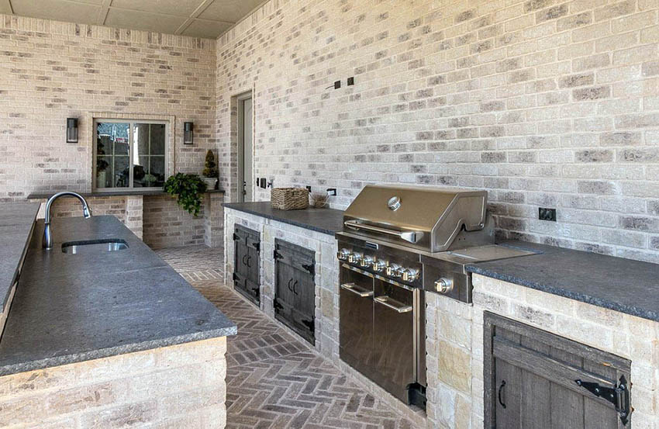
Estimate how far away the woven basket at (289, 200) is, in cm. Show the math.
Opposite edges: (270, 198), (309, 198)
Actual size ~ 38.9 cm
Apparent size = 309 - 270 = 39 px
Focal length ~ 490 px
Depth = focal length * actual size / apparent size = 490 * 38.9 / 39 = 488.7 cm
